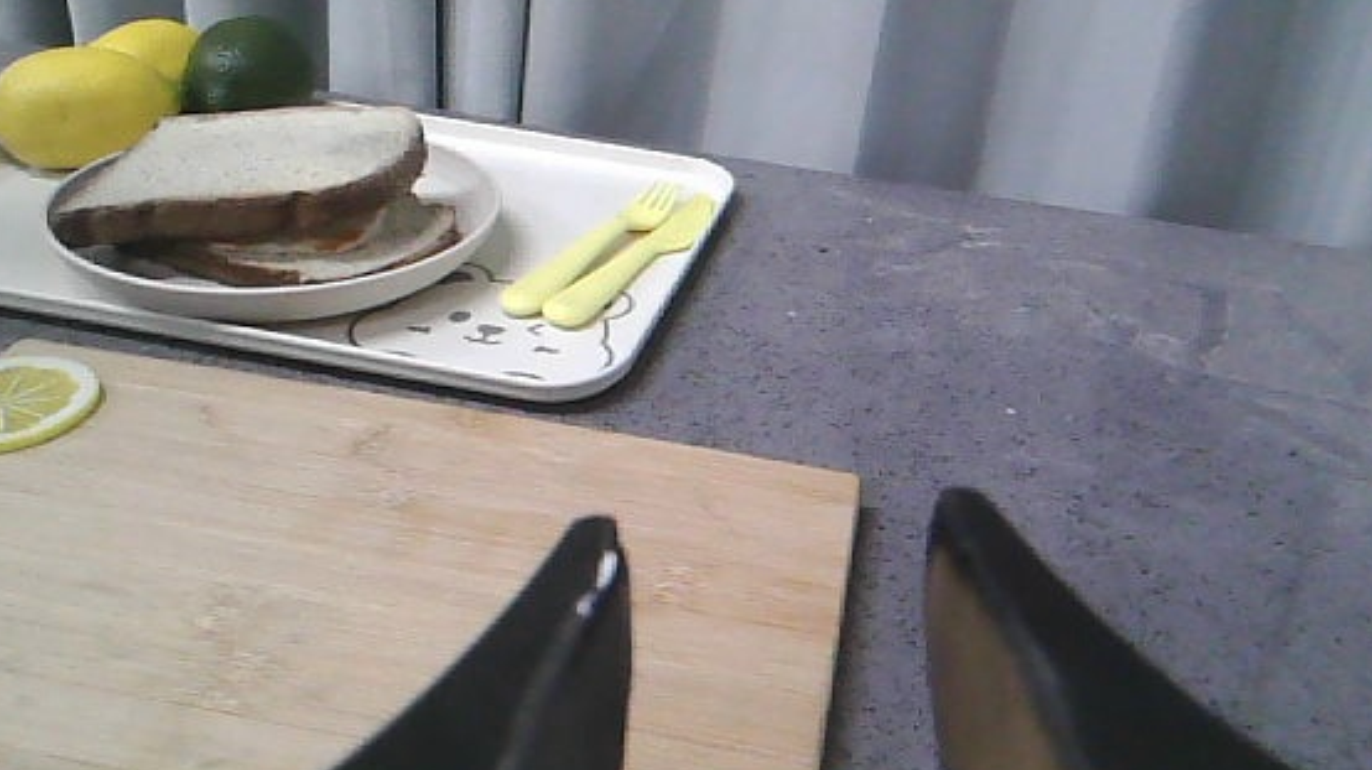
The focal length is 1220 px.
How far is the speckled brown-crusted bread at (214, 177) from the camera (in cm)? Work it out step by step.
Actual size ~ 15.1 cm
Edges: (72, 188), (425, 161)
Size in pixels = sqrt((425 - 72)**2 + (188 - 161)**2) = 354 px
Distance from the camera = focal length * actual size / size in pixels = 1220 * 15.1 / 354 = 52.0 cm
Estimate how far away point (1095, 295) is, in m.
0.636
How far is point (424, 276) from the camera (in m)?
0.541
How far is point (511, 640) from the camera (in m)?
0.088
